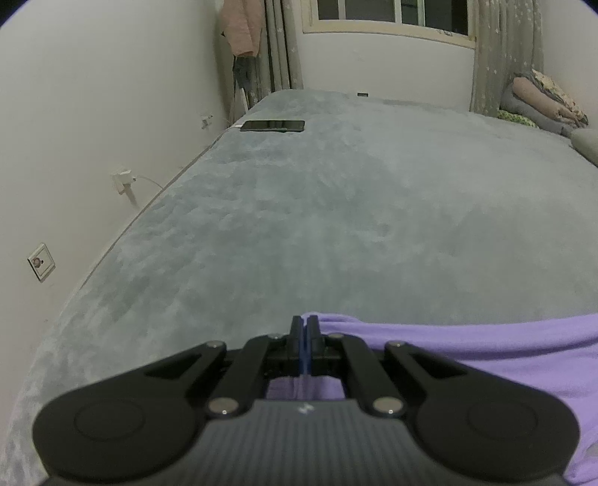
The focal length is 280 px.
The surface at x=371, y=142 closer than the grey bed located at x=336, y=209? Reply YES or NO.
NO.
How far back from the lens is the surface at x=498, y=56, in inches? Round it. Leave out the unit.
52
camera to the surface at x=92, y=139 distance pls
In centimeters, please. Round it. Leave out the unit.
75
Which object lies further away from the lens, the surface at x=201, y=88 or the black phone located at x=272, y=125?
surface at x=201, y=88
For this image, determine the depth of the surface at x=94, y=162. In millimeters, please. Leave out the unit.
788
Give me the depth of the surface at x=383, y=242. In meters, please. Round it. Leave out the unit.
0.29
